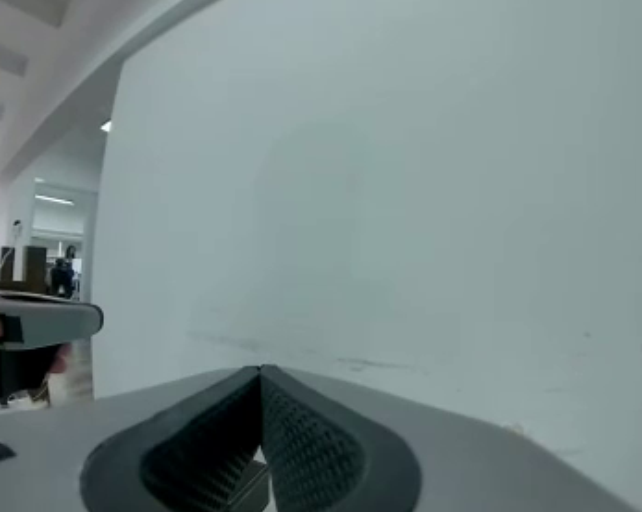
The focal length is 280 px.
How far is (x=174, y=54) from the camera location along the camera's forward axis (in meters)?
0.737

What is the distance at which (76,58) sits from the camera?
1.062 meters

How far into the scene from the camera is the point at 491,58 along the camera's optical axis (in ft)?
1.382

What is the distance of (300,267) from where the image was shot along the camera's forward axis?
1.775 ft

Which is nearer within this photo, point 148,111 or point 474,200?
point 474,200

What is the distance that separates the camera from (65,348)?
159mm

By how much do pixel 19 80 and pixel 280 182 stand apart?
4.938 meters

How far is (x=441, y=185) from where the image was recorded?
0.457 meters

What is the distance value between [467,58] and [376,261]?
16.51 inches

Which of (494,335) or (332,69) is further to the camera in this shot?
(332,69)

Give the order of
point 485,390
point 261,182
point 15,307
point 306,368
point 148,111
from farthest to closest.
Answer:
point 148,111 → point 261,182 → point 306,368 → point 485,390 → point 15,307

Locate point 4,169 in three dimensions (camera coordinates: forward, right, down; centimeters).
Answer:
(180.7, -353.7, -94.0)

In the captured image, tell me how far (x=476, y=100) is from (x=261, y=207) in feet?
1.520

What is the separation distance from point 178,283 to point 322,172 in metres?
0.458

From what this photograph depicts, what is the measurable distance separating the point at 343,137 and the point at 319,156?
0.196 feet

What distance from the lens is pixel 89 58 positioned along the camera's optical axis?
95.6 cm

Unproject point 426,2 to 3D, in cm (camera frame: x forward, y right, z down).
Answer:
(45.9, 25.4, -52.6)

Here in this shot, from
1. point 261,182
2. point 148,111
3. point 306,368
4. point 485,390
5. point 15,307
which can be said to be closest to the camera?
point 15,307

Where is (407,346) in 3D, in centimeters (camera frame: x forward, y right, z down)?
(46.4, 14.7, 15.1)

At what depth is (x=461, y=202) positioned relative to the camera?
445 millimetres

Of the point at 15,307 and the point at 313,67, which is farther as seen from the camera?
the point at 313,67

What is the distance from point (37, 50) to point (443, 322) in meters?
4.571

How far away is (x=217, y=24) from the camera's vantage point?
0.671 meters
